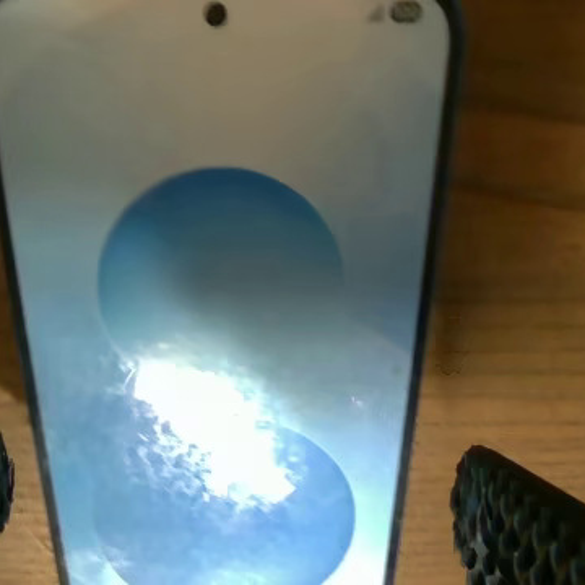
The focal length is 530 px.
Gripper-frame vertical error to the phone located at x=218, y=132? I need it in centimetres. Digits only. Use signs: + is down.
-5.8

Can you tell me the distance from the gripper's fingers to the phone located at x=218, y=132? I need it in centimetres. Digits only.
6.1

